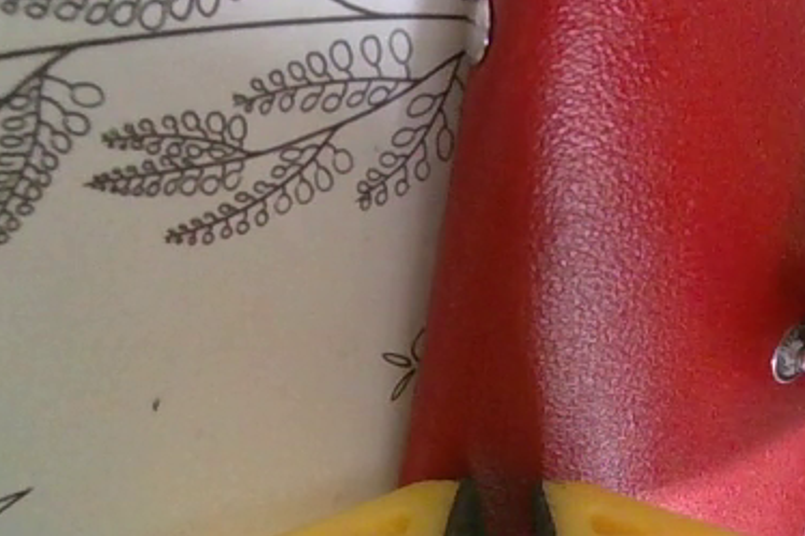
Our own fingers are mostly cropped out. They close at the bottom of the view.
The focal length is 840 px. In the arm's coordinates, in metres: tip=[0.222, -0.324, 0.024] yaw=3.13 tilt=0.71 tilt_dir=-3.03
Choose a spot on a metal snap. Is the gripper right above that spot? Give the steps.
Metal snap: at (795, 358)
Going straight down, the gripper lands at: (503, 517)
Gap right in the image ≈ 0.047 m
Gap up in the image ≈ 0.006 m
Image right, in the arm's axes = (cos(yaw), sin(yaw)) = (cos(3.13), sin(3.13)) = (-1.000, 0.012)
Image up, in the arm's axes = (-sin(yaw), cos(yaw)) = (-0.012, -1.000)
Move = gap right · image right + gap up · image up = 0.047 · (-1.000, 0.012) + 0.006 · (-0.012, -1.000) = (-0.047, -0.005) m
Target = tip + move = (0.222, -0.324) + (-0.047, -0.005) = (0.175, -0.329) m
Length of the move = √((-0.047)² + (-0.005)²) = 0.047 m
Lined up (within 0.02 m)? 0.047 ≥ 0.02, so no
